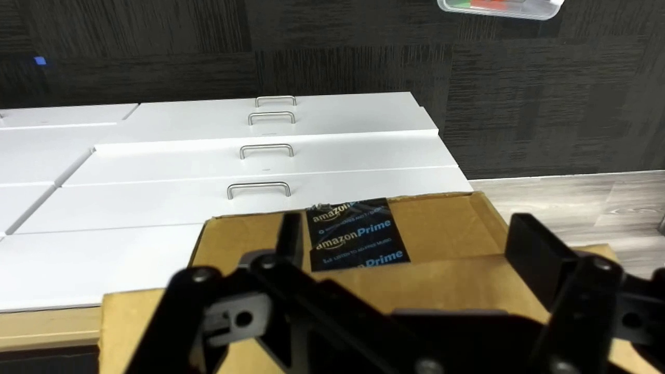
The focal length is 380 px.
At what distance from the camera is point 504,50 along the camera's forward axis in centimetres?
120.2

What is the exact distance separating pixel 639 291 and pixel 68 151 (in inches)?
39.25

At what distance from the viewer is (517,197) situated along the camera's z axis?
1540 millimetres

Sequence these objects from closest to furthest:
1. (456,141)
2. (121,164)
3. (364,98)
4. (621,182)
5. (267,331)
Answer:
(267,331), (121,164), (364,98), (456,141), (621,182)

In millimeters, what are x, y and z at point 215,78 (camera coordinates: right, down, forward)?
(-368, -340, 1179)

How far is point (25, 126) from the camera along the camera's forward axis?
3.143 ft

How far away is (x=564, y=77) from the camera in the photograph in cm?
126.9

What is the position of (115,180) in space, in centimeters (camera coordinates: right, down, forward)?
(-42.5, -1.5, 73.7)

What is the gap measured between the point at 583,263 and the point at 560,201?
169.2 centimetres

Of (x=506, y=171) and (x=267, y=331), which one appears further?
(x=506, y=171)

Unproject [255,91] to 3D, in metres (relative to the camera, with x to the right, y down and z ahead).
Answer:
(-0.251, -0.308, 1.212)

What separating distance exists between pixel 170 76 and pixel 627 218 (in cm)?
191.5

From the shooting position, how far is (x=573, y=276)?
0.342 feet

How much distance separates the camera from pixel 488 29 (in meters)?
1.161

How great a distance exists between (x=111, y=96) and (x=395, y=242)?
3.977 ft

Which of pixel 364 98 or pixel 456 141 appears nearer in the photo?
pixel 364 98

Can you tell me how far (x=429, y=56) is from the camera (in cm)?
119.5

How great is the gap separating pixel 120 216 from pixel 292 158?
0.334m

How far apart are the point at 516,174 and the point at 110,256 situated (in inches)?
55.01

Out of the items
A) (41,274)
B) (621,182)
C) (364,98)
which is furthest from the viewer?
(621,182)

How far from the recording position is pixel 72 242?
1.920 ft

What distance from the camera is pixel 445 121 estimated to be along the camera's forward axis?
132.9 centimetres

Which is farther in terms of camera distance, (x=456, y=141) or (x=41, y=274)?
(x=456, y=141)
